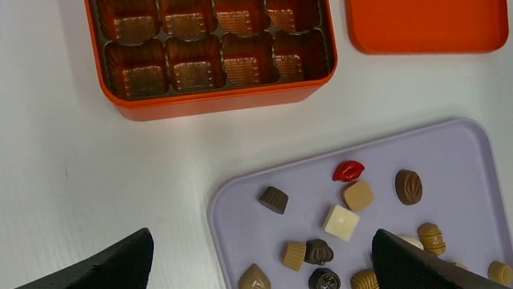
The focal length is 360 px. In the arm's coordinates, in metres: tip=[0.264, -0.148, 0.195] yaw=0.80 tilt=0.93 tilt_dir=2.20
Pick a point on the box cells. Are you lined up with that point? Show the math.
Box cells: at (209, 42)
Going straight down, the gripper lands at: (218, 223)
Gap right in the image ≈ -0.011 m
Gap up in the image ≈ 0.152 m
Image right, in the arm's axes = (cos(yaw), sin(yaw)) = (cos(0.80), sin(0.80)) = (0.697, 0.717)
Image up, in the arm's axes = (-sin(yaw), cos(yaw)) = (-0.717, 0.697)
Move = gap right × image right + gap up × image up = -0.011 × (0.697, 0.717) + 0.152 × (-0.717, 0.697) = (-0.117, 0.098) m
Goal = tip + move = (0.264, -0.148) + (-0.117, 0.098) = (0.147, -0.050) m
Length of the move = √((-0.117)² + 0.098²) = 0.153 m
Lined up (within 0.02 m)? 0.153 ≥ 0.02, so no
